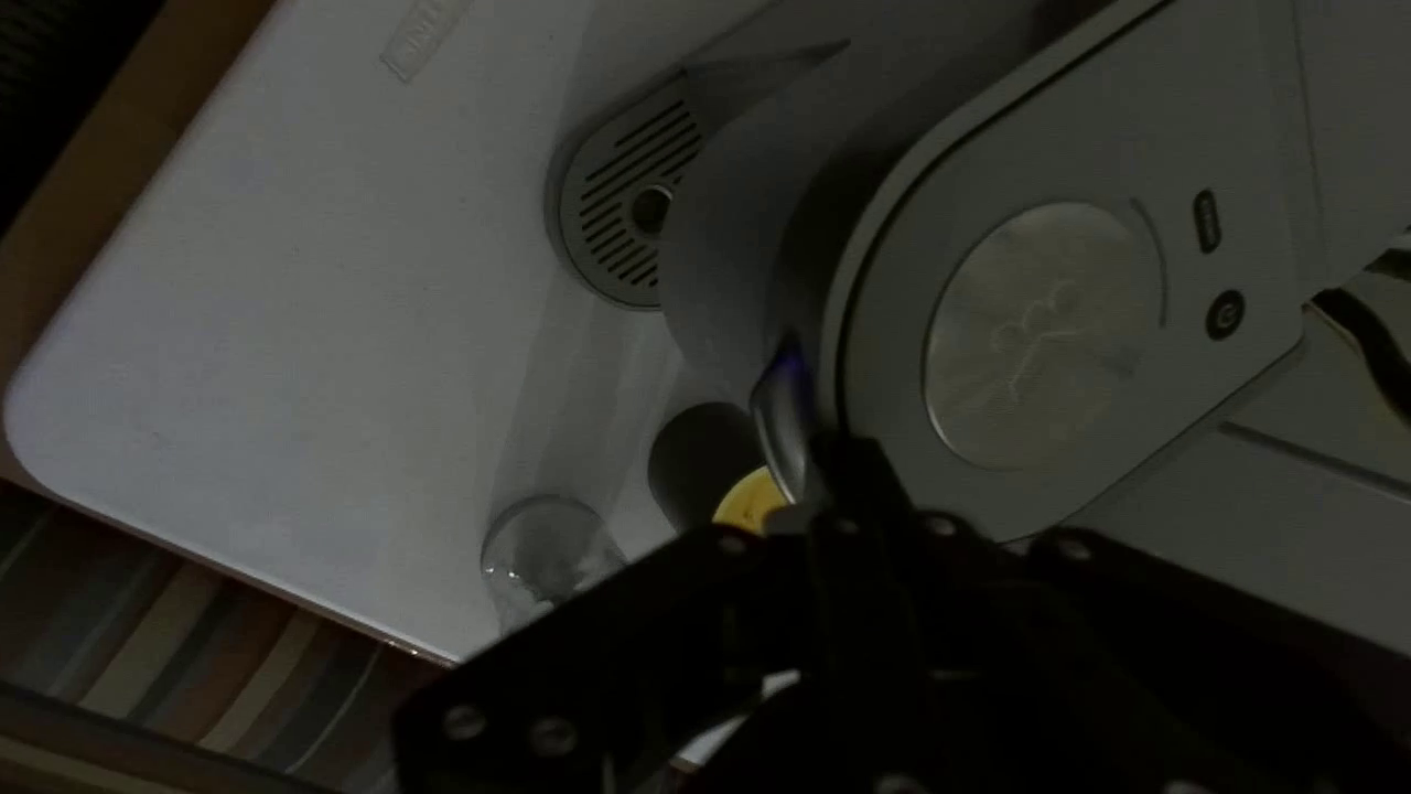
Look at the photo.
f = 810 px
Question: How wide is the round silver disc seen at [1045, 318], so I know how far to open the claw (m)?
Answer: 0.064 m

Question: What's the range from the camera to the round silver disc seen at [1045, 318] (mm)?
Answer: Estimated at 187 mm.

